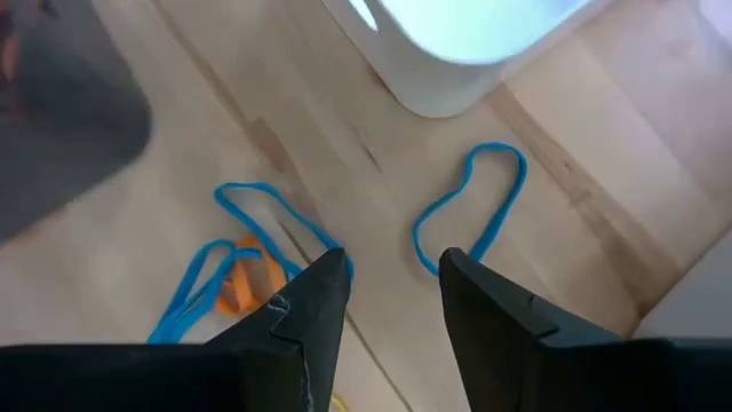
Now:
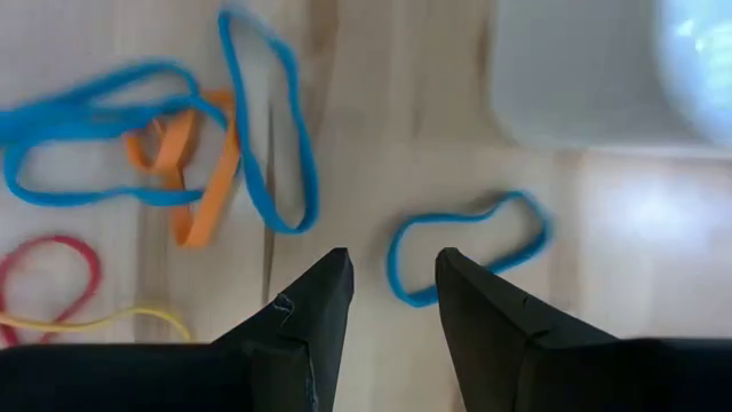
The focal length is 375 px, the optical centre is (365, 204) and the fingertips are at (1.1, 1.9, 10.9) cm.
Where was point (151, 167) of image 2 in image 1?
[239, 309]
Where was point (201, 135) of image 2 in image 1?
[253, 271]
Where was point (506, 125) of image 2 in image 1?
[429, 113]
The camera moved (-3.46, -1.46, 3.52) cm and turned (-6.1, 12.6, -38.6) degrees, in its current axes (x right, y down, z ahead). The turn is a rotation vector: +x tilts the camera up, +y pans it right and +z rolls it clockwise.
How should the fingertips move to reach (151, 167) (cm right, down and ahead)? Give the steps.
Same point in image 1: (239, 309)
Lens distortion: small
Without the rotation = (239, 309) rotated by (6.1, -12.6, 38.6) degrees = (116, 140)
Disparity in x = 116 - 151 = -35 px
Pixels from centre = 116 - 365 = -249 px
Depth = (focal length * move right - pixels from centre * move ahead) / disparity = (375 * (-3.46) - (-249) * 3.52) / (-35) = (-1297.5 - (-876.48)) / (-35) = -421.02 / (-35) = 12.0 cm
Right of the camera = (x - centre x) * depth / focal length = (151 - 365) * 12.0 / 375 = -6.8 cm
Down from the camera = (y - centre y) * depth / focal length = (167 - 204) * 12.0 / 375 = -1.2 cm
From the fingertips = (right, down, depth) - fingertips = (-6.8, -1.2, 12.0) - (1.1, 1.9, 10.9) = (-7.9, -3.1, 1.1) cm
Between the fingers? no
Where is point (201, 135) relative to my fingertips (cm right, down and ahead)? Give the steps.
Same point in image 1: (253, 271)
Lens distortion: small
Without the rotation = (253, 271) rotated by (6.1, -12.6, 38.6) degrees = (155, 117)
Disparity in x = 155 - 201 = -46 px
Pixels from centre = 155 - 365 = -210 px
Depth = (focal length * move right - pixels from centre * move ahead) / disparity = (375 * (-3.46) - (-210) * 3.52) / (-46) = (-1297.5 - (-739.2)) / (-46) = -558.3 / (-46) = 12.1 cm
Right of the camera = (x - centre x) * depth / focal length = (201 - 365) * 12.1 / 375 = -5.3 cm
Down from the camera = (y - centre y) * depth / focal length = (135 - 204) * 12.1 / 375 = -2.2 cm
From the fingertips = (right, down, depth) - fingertips = (-5.3, -2.2, 12.1) - (1.1, 1.9, 10.9) = (-6.4, -4.1, 1.2) cm
Between the fingers? no
